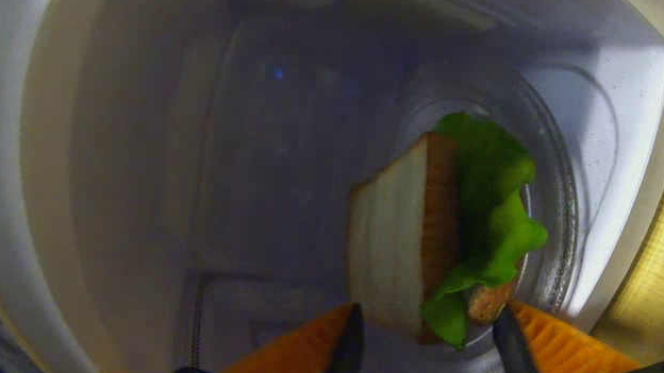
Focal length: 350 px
Quick one: depth of the surface at 563,304?
A) 0.112 m B) 0.032 m C) 0.060 m
=> A
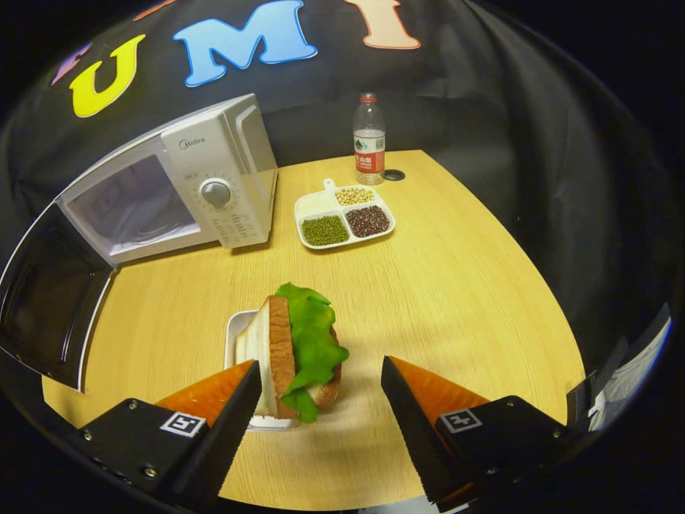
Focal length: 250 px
Quick one: depth of the surface at 400,274?
A) 0.135 m B) 0.087 m C) 0.325 m D) 0.210 m
=> C
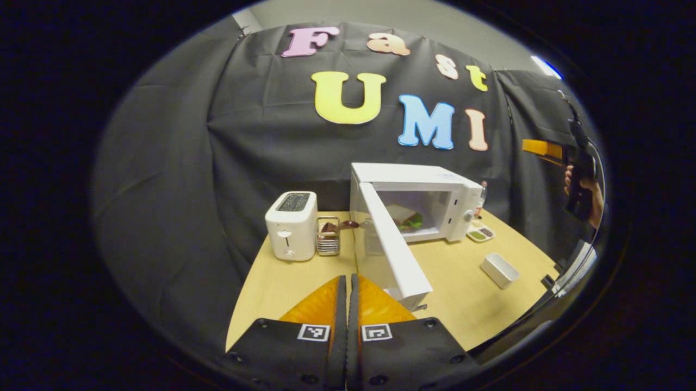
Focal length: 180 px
Quick one: depth of the surface at 258,282?
A) 0.380 m B) 0.260 m
=> A
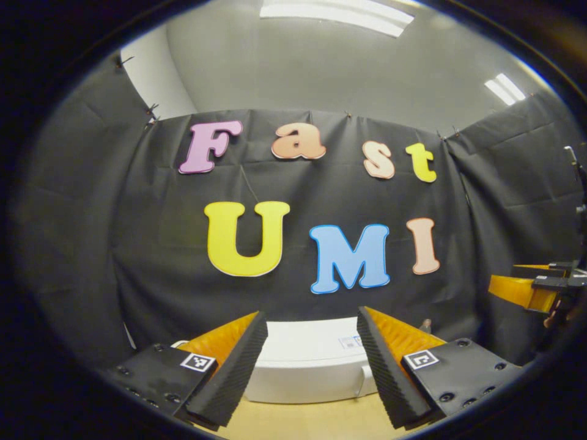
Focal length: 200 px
Quick one: depth of the surface at 460,283?
A) 1.864 m B) 0.703 m C) 1.145 m
=> B
